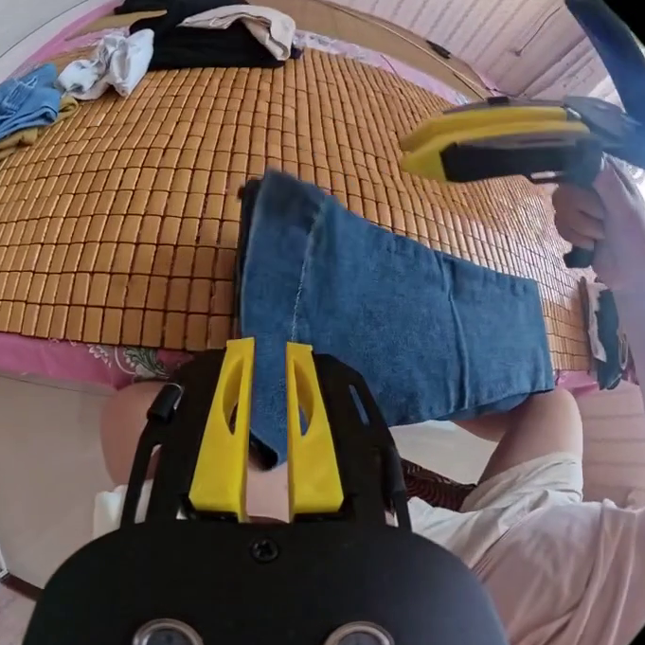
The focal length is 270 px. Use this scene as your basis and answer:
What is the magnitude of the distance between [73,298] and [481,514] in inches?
26.12

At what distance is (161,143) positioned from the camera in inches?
13.45

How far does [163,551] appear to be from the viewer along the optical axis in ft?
0.12

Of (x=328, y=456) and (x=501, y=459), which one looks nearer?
(x=328, y=456)

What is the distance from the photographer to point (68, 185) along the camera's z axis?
27.4 centimetres

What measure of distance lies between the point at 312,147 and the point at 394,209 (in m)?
0.19

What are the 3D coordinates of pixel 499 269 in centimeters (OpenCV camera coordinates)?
(41.2, -12.5, 54.7)

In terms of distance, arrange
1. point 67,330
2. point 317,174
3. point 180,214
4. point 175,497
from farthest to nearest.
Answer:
1. point 317,174
2. point 180,214
3. point 67,330
4. point 175,497

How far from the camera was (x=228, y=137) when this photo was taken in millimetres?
388

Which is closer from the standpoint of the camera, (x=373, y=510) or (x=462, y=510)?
(x=373, y=510)

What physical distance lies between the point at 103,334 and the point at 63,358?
0.08 metres

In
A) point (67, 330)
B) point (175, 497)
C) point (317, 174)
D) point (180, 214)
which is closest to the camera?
point (175, 497)

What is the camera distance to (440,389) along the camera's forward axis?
0.37 m

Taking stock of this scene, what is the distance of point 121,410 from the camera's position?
0.23m

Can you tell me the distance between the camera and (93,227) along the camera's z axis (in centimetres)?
27.6

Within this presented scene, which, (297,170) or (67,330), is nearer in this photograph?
(67,330)

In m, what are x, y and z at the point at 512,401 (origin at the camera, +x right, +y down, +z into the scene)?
(0.380, 0.143, 0.443)

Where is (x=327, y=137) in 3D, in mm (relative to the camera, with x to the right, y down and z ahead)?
(23, -366, 464)

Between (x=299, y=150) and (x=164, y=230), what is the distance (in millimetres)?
280

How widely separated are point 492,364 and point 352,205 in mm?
369

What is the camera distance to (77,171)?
0.929 feet

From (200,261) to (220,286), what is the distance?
0.04m

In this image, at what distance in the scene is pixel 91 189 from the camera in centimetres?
28.7
